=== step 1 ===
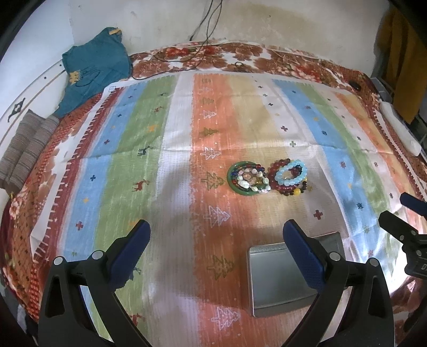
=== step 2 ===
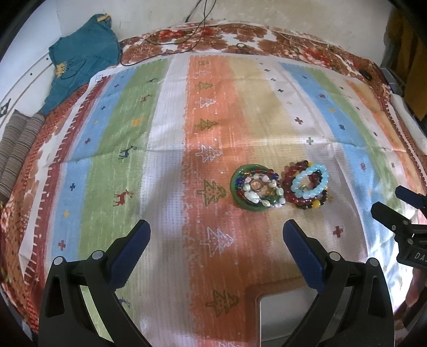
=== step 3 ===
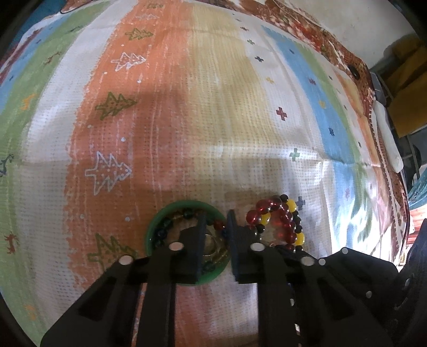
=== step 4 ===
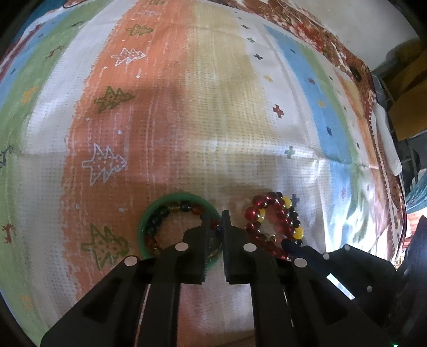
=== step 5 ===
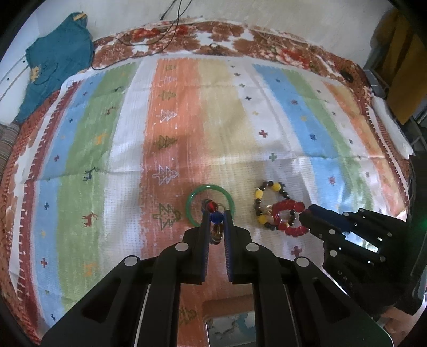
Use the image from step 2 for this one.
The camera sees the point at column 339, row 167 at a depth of two hundred forty-nine millimetres.
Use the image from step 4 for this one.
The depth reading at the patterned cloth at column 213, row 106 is one hundred fifty-eight millimetres.
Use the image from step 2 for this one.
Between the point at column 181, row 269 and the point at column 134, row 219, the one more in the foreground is the point at column 181, row 269.
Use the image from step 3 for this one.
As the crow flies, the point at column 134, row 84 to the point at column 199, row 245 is one hundred fifty-nine millimetres.
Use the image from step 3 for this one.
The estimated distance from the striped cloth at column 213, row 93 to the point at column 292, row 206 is one hundred forty-five millimetres.
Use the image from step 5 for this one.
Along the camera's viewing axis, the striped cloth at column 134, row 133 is two hundred eighty millimetres out.
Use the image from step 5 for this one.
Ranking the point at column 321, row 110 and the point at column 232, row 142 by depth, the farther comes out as the point at column 321, row 110.
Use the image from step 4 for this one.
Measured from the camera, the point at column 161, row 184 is one hundred twenty-eight millimetres away.
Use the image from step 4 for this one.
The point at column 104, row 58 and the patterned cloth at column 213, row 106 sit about one hundred fifty millimetres from each other.
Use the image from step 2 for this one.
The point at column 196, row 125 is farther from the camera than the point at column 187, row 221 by eighty-two millimetres.
